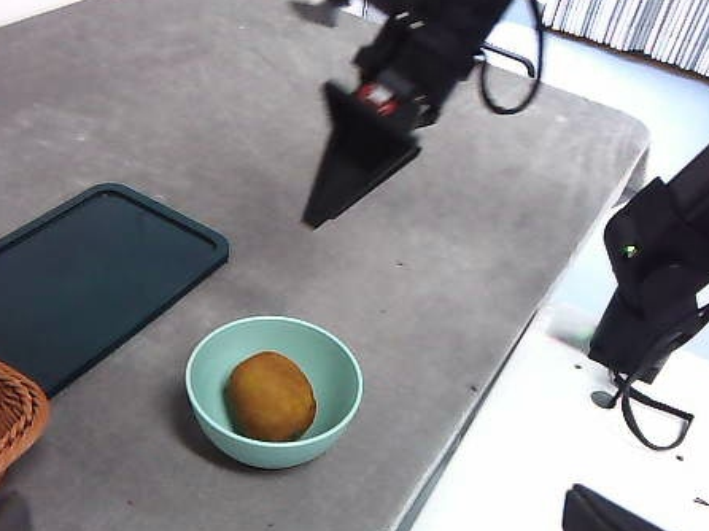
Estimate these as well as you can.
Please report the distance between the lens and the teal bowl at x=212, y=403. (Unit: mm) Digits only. 512
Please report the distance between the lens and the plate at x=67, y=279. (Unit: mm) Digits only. 612
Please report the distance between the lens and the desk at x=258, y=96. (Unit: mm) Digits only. 899
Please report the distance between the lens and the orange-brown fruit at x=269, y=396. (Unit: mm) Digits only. 489
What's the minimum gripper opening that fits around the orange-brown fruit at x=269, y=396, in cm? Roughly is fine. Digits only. 6
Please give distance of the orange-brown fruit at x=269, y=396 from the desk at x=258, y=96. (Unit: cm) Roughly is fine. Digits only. 53
